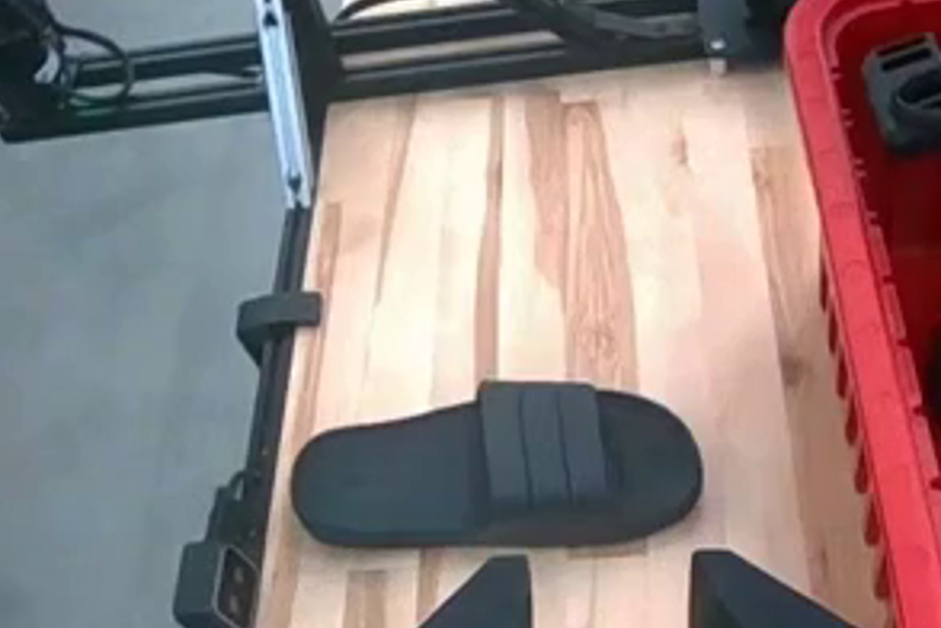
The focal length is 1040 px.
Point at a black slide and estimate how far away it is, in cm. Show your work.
Pixel: (558, 466)
Endpoints: (299, 464), (699, 464)
Size in pixels = 699 - 299 = 400 px
True size: about 23.7 cm
Distance = focal length * true size / size in pixels = 1040 * 23.7 / 400 = 61.6 cm
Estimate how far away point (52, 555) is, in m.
1.641
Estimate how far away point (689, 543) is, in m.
0.597
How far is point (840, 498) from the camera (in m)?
0.596
